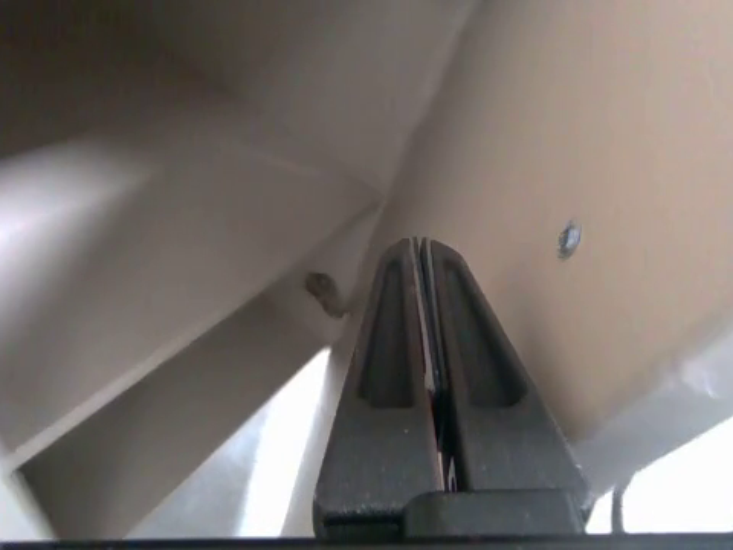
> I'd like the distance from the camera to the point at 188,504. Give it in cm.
64.4 cm.
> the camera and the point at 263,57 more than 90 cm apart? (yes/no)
No.
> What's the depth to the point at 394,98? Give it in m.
0.457 m.
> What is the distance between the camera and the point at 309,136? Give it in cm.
53.4 cm.
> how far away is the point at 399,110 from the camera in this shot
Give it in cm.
46.1 cm.
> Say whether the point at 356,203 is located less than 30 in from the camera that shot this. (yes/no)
Yes.
